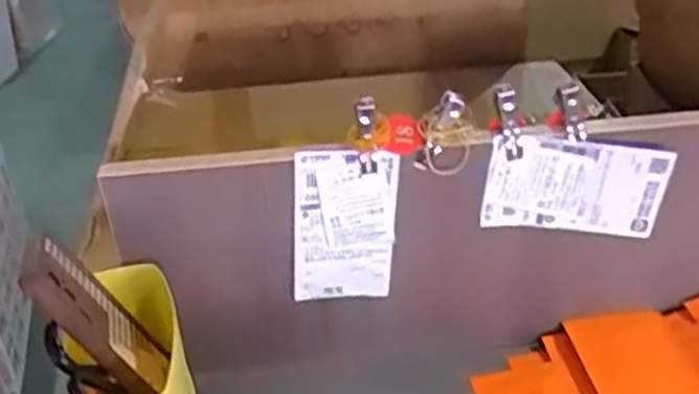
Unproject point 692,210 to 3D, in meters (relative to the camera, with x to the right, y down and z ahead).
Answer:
(0.266, 0.010, 0.580)

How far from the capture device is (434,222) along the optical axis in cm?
56.8

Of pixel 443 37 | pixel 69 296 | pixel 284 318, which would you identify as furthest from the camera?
pixel 443 37

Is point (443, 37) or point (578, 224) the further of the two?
point (443, 37)

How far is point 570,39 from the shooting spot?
2.022 metres

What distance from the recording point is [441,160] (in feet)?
1.769

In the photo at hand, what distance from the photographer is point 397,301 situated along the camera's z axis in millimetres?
603

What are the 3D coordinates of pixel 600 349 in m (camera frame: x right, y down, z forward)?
(0.201, 0.122, 0.600)

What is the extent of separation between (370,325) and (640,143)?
0.824 feet

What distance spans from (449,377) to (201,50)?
0.561 metres

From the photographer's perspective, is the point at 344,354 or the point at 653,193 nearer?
the point at 653,193

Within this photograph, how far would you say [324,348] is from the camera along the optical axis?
24.47 inches

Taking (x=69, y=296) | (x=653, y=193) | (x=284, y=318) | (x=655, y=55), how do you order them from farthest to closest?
(x=655, y=55) > (x=284, y=318) > (x=653, y=193) > (x=69, y=296)

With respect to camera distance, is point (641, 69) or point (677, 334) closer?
point (677, 334)

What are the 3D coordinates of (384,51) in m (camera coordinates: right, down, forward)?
(0.046, -0.188, 0.971)

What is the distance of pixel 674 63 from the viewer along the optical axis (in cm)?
80.0

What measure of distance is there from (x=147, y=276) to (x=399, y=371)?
0.220 meters

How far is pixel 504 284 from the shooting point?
23.57 inches

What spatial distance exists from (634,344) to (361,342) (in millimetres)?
218

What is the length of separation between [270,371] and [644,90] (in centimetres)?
54.9

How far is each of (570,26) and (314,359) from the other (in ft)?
5.320

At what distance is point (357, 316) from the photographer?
60.8 centimetres

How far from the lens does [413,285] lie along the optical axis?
59.6 centimetres
